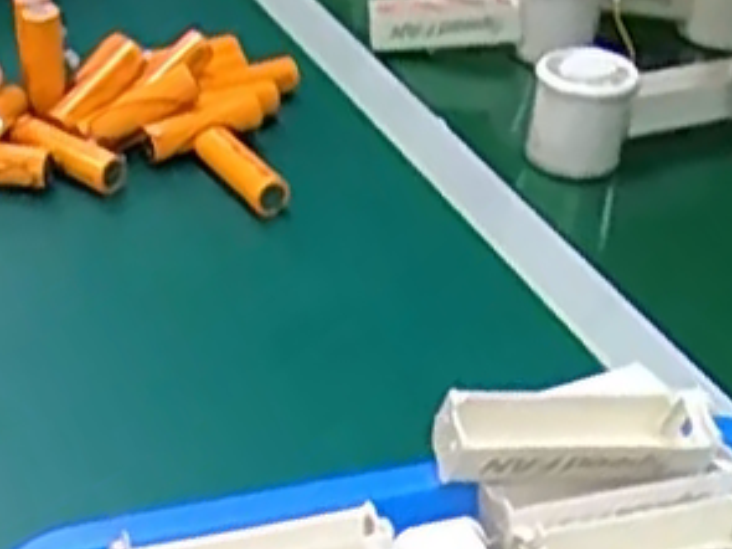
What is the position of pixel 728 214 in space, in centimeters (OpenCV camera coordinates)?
(24.5, -3.9, 100.0)

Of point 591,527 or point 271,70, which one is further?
point 271,70

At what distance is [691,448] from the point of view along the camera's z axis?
56.3 cm

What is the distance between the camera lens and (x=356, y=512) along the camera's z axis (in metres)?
0.53

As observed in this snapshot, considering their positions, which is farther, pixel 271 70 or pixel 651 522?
pixel 271 70

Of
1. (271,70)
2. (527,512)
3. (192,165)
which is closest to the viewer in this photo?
(527,512)

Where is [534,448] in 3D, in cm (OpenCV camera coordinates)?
(6.4, 6.6, 54.3)

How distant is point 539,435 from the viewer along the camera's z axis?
0.55 m

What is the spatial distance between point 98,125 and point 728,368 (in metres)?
0.52

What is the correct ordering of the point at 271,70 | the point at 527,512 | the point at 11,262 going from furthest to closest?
the point at 271,70 > the point at 11,262 > the point at 527,512

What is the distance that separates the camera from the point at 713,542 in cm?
54.8

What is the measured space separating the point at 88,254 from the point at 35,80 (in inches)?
6.02

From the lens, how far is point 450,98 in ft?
3.47

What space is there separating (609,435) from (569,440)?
0.056 feet

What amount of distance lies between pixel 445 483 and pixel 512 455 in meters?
0.03

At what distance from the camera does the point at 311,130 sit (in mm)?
885

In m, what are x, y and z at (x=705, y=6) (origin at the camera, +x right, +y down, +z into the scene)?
(0.247, -0.195, 1.088)

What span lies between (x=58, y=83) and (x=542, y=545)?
0.48 meters

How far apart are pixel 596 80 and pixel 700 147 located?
0.10m

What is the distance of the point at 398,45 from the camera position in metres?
1.02

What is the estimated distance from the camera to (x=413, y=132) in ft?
3.00

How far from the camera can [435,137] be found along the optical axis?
3.025 feet

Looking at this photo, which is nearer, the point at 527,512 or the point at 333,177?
the point at 527,512
